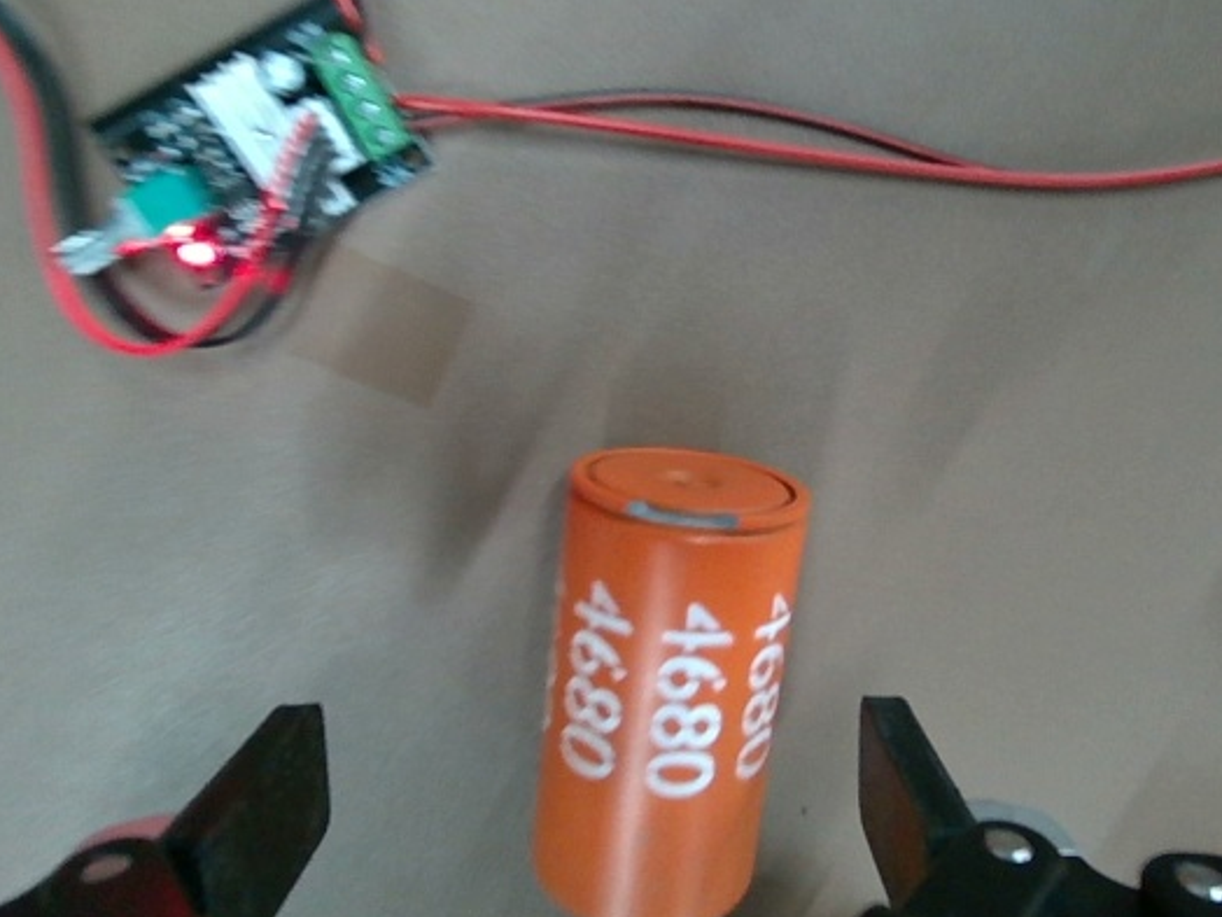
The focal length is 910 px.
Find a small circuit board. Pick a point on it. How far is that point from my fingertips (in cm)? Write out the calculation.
Where the fingertips would meet: pixel (598, 720), depth: about 16.4 cm
Small circuit board: pixel (194, 145), depth: about 15.9 cm
Ahead = object depth - fingertip depth = 15.9 - 16.4 = -0.5 cm
Right of the fingertips: about -7.1 cm
Down from the fingertips: about -10.3 cm
Distance = sqrt(ahead^2 + right^2 + down^2) = sqrt((-0.5)^2 + (-7.1)^2 + (-10.3)^2) = 12.5 cm
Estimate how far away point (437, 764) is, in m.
0.193
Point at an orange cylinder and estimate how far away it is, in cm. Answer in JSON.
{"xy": [682, 537], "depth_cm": 15.0}
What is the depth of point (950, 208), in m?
0.188
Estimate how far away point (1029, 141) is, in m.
0.188
